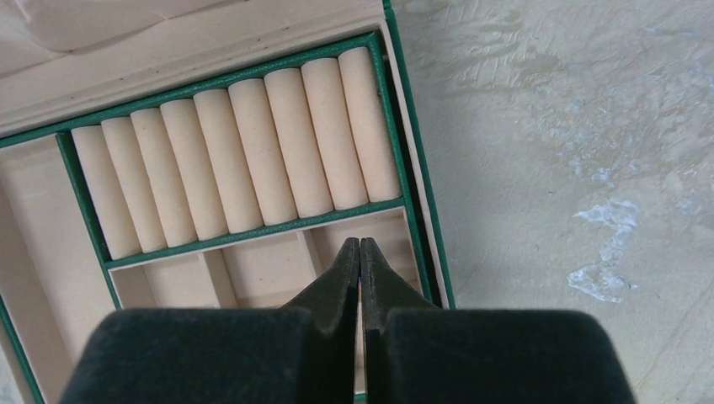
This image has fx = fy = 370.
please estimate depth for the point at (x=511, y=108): Roughly 19.3 centimetres
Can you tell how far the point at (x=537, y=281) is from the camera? Roughly 20.8 centimetres
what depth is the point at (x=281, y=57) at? Roughly 14.7 centimetres
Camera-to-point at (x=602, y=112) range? Roughly 18.8 centimetres
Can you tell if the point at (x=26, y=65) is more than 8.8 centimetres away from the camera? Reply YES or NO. YES
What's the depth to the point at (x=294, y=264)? Roughly 17.8 centimetres
